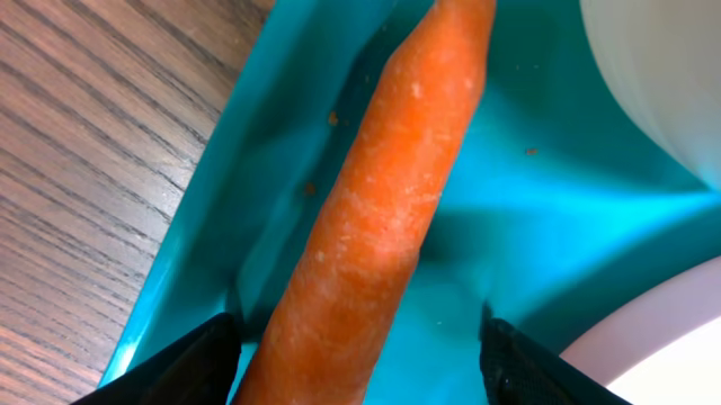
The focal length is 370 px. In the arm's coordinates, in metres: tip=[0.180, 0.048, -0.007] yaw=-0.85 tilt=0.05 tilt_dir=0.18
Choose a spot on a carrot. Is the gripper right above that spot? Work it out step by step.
Carrot: at (311, 366)
Spot straight below the gripper: (357, 322)
Error right in the picture ~ -0.010 m
Error up in the picture ~ 0.013 m (measured in the arm's xy plane; from this camera angle, the point appears below the landing spot)
Picture right, in the arm's axes = (cos(yaw), sin(yaw)) = (cos(-0.85), sin(-0.85)) = (0.660, -0.751)
Picture up, in the arm's axes = (-sin(yaw), cos(yaw)) = (0.751, 0.660)
Move = error right * picture right + error up * picture up = -0.010 * (0.660, -0.751) + 0.013 * (0.751, 0.660) = (0.003, 0.016) m
Goal = tip + move = (0.180, 0.048) + (0.003, 0.016) = (0.183, 0.064) m
Distance to move = sqrt(0.003**2 + 0.016**2) = 0.016 m
Lined up (within 0.02 m)? 0.016 < 0.02, so yes
